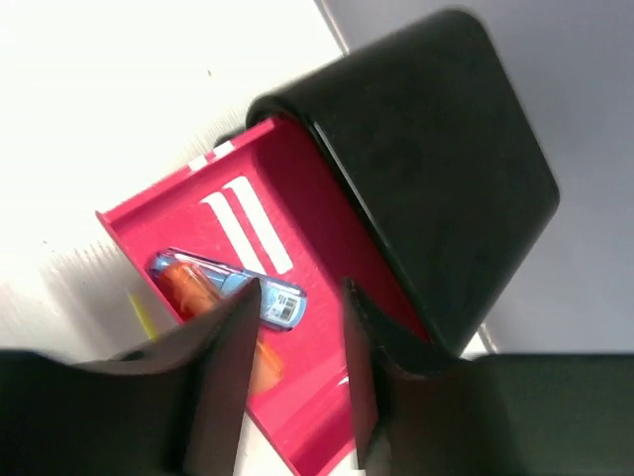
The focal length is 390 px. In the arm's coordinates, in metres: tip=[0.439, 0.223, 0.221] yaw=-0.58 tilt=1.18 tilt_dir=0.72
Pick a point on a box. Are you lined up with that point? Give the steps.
Box: at (427, 148)
Going straight down, the gripper lands at: (173, 306)
Offset right in the picture ≈ 0.093 m
Offset up in the picture ≈ 0.088 m
Picture right, in the arm's axes = (cos(yaw), sin(yaw)) = (cos(-0.58), sin(-0.58)) = (0.836, -0.548)
Picture up, in the arm's axes = (-sin(yaw), cos(yaw)) = (0.548, 0.836)
Move = offset right × picture right + offset up × picture up = 0.093 × (0.836, -0.548) + 0.088 × (0.548, 0.836) = (0.126, 0.023) m
Goal = tip + move = (0.439, 0.223) + (0.126, 0.023) = (0.565, 0.246) m
Distance to move = √(0.126² + 0.023²) = 0.128 m
Lined up (within 0.02 m)? 0.128 ≥ 0.02, so no
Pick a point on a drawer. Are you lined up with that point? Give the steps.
Drawer: at (277, 199)
Going straight down, the gripper lands at: (173, 306)
Offset right in the picture ≈ 0.025 m
Offset up in the picture ≈ 0.060 m
Picture right, in the arm's axes = (cos(yaw), sin(yaw)) = (cos(-0.58), sin(-0.58)) = (0.836, -0.548)
Picture up, in the arm's axes = (-sin(yaw), cos(yaw)) = (0.548, 0.836)
Move = offset right × picture right + offset up × picture up = 0.025 × (0.836, -0.548) + 0.060 × (0.548, 0.836) = (0.054, 0.036) m
Goal = tip + move = (0.439, 0.223) + (0.054, 0.036) = (0.493, 0.259) m
Distance to move = √(0.054² + 0.036²) = 0.065 m
Lined up (within 0.02 m)? 0.065 ≥ 0.02, so no
